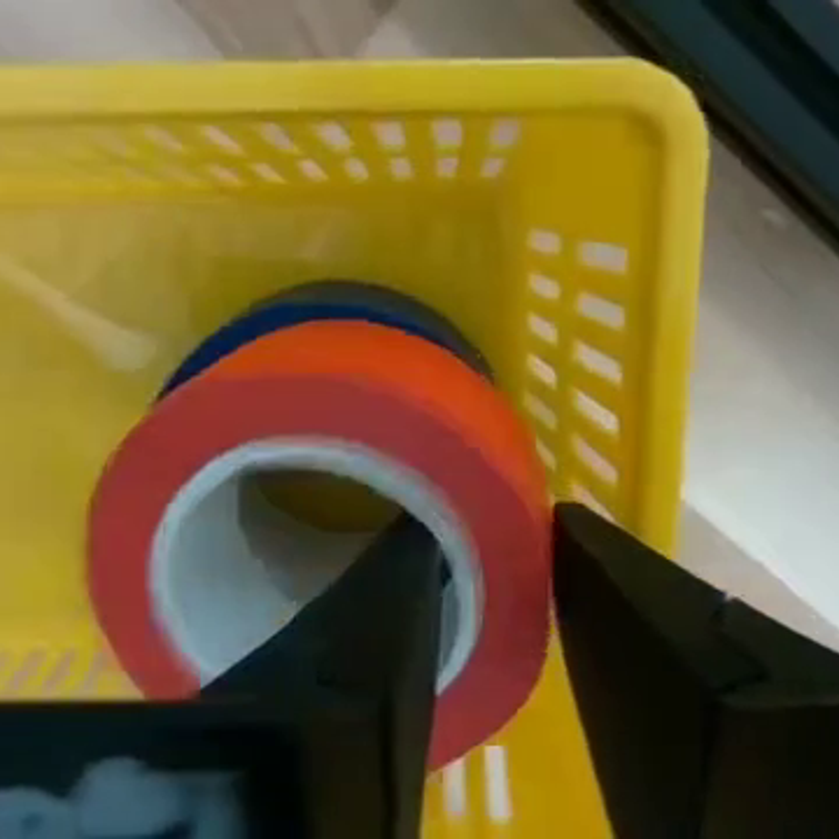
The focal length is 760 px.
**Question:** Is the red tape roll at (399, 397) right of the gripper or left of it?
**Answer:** left

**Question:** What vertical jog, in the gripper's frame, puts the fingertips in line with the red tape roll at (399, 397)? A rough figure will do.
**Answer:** up 3 centimetres

